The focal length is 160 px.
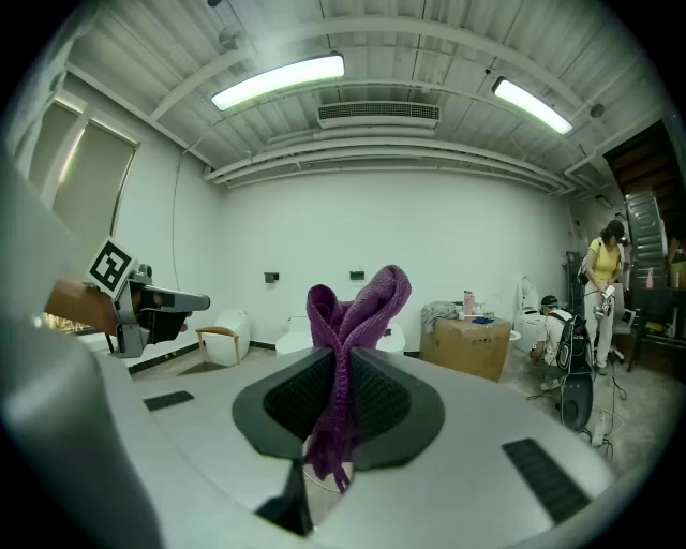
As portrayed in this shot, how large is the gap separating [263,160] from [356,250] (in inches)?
63.32

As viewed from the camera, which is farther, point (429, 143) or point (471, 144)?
point (471, 144)

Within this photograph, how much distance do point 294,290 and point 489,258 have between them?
2568mm

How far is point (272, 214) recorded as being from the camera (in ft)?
6.73

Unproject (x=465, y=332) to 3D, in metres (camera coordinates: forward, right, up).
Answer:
(1.004, 0.901, -0.439)

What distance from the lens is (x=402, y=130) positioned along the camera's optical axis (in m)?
1.31

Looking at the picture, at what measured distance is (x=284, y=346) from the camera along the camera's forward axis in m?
1.26

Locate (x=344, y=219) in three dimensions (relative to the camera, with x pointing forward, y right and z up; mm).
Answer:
(1934, 2, 672)

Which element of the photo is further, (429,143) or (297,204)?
(297,204)

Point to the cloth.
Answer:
(352, 317)

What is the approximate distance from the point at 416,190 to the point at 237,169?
244.6 cm

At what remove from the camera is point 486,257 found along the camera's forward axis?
5.557 feet

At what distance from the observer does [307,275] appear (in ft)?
6.54

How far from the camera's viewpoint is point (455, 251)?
1.76m

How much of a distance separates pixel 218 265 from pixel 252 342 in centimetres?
129.2

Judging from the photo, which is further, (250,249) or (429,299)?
(250,249)

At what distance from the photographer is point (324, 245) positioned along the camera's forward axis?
1966 millimetres

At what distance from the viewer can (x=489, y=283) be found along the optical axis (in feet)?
5.53
